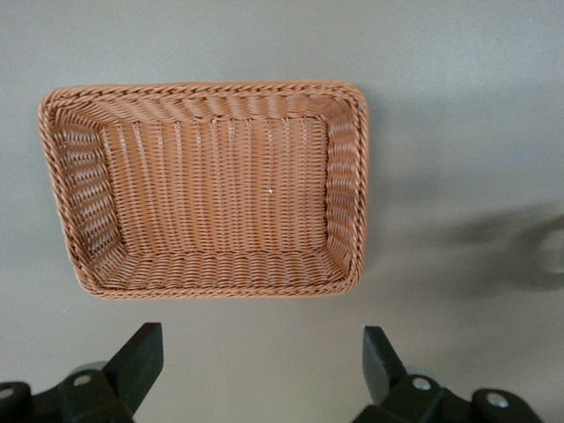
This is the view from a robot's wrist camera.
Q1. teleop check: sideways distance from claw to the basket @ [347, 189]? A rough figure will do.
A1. The sideways correction needed to align the end effector with the basket @ [347, 189] is 8 centimetres to the right.

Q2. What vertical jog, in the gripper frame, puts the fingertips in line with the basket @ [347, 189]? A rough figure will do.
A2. The up/down offset of the basket @ [347, 189] from the tool axis, in the gripper's own frame, is 7 centimetres up.

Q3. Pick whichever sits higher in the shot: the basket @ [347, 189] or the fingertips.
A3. The basket @ [347, 189] is higher in the shot.

